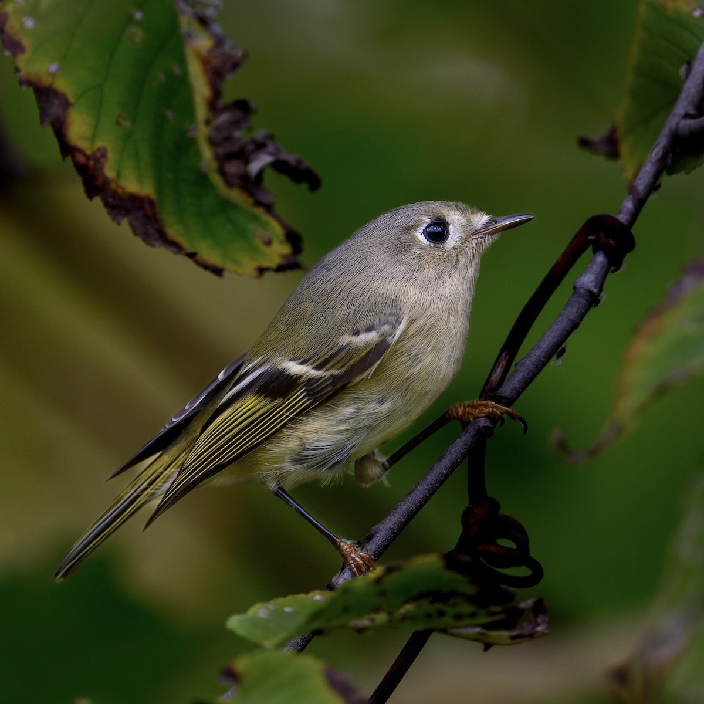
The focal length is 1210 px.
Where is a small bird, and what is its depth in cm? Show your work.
Pixel: (325, 370)
Opposite edges: (57, 578), (529, 215)
Size in pixels = √((529 − 57)² + (578 − 215)²) = 595 px
Actual size ≈ 9.5 cm
Distance = focal length × actual size / size in pixels = 1210 × 9.5 / 595 = 19.3 cm
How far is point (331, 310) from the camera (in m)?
0.196
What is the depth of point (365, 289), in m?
0.196
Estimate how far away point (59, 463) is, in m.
0.252
